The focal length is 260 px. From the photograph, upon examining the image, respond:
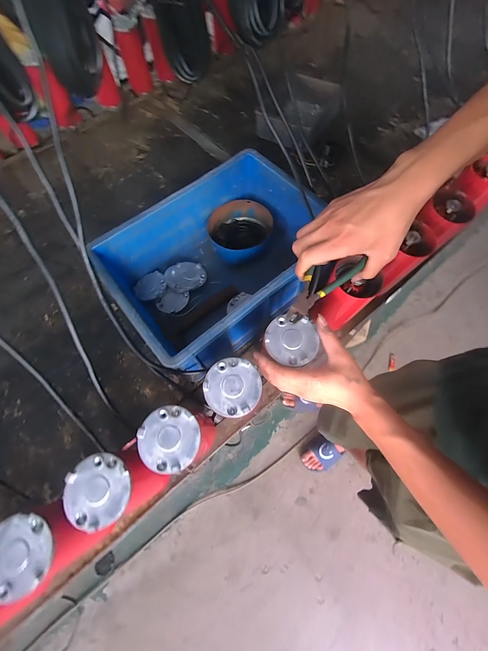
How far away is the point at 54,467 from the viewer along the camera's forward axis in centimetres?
46.2

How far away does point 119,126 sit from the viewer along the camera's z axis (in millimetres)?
865

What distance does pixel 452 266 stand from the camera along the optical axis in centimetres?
158.7

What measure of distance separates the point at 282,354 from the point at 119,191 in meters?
0.717

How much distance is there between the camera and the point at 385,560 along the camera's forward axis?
3.365ft

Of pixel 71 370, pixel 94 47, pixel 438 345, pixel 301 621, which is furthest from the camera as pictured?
pixel 438 345

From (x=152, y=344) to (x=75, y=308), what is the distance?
0.316 m

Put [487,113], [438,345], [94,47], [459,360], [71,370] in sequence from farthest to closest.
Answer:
[438,345] > [71,370] > [459,360] > [94,47] > [487,113]

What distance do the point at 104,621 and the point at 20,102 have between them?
1.593 meters

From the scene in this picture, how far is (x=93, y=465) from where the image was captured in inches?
12.03

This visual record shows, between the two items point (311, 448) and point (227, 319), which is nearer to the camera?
point (227, 319)

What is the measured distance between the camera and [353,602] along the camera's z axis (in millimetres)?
970

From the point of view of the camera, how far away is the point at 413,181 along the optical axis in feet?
0.880

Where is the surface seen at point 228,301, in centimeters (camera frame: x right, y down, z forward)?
(-3.4, -5.3, 56.6)

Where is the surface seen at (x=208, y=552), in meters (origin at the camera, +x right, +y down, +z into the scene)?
(-0.147, 0.945, 1.066)

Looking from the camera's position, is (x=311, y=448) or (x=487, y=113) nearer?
(x=487, y=113)

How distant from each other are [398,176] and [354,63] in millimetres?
1145

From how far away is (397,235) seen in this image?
0.286 m

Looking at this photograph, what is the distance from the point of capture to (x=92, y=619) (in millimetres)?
1005

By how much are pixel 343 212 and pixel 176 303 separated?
386 millimetres

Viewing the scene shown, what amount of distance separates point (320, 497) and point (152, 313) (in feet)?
3.578

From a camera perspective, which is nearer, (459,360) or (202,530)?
(459,360)

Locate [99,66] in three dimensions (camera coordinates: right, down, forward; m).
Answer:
(-0.169, -0.302, 0.305)
